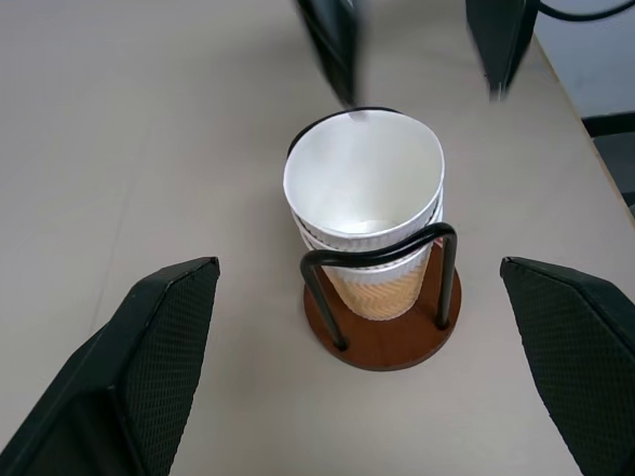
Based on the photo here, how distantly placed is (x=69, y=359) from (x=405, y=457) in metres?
0.23

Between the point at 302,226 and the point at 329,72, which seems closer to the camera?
the point at 329,72

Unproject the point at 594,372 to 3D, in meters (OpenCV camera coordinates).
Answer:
(0.045, 0.022, 0.069)

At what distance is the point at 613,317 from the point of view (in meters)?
0.07

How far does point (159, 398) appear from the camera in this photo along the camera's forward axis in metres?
0.07

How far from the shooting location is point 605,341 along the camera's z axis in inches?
2.60

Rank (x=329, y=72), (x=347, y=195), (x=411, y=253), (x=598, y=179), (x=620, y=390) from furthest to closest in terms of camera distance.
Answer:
(x=598, y=179), (x=347, y=195), (x=411, y=253), (x=329, y=72), (x=620, y=390)

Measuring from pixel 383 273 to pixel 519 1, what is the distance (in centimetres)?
11.4

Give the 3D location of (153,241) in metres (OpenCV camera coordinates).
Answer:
(-0.139, 0.003, 0.360)

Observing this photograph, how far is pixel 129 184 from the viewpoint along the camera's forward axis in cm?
40.1

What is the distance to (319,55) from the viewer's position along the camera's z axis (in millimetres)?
129

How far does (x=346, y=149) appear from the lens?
0.22 meters

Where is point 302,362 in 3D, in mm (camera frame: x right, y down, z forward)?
(-9, 81, 278)

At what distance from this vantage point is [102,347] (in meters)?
0.06

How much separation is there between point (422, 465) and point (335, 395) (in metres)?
0.06

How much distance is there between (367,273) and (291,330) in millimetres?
116

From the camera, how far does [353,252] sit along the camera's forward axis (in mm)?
179

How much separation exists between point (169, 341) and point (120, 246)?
1.066 feet

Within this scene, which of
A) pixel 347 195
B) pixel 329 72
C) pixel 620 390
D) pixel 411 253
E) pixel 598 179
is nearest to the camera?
pixel 620 390

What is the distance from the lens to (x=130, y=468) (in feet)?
0.21

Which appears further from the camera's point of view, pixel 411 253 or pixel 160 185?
pixel 160 185

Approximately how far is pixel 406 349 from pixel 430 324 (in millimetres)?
22

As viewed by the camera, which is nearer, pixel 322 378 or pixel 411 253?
pixel 411 253
